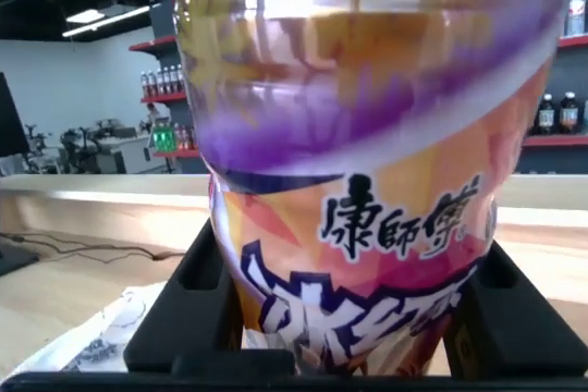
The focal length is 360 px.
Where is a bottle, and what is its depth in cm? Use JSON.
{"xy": [568, 105], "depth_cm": 150.3}
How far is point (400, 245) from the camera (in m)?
0.064
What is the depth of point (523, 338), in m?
0.068
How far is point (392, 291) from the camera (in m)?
0.069
